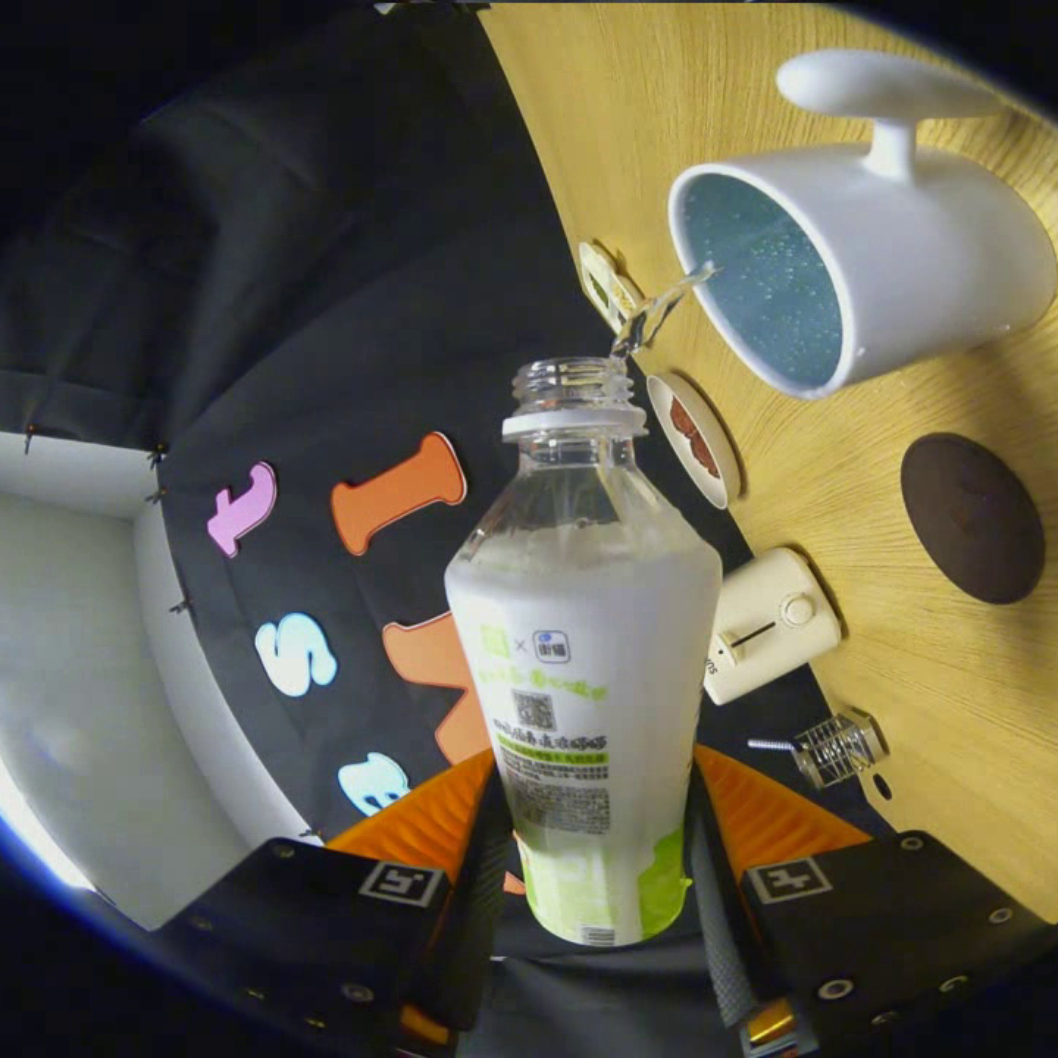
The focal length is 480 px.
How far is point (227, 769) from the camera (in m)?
1.24
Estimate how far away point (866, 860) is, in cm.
6.1
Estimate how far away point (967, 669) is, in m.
0.21
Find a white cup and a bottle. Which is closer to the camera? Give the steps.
White cup: at (883, 254), depth ≈ 5.7 cm
Bottle: at (582, 578), depth ≈ 8.3 cm
Depths: 5.7 < 8.3
Closer to the camera: white cup
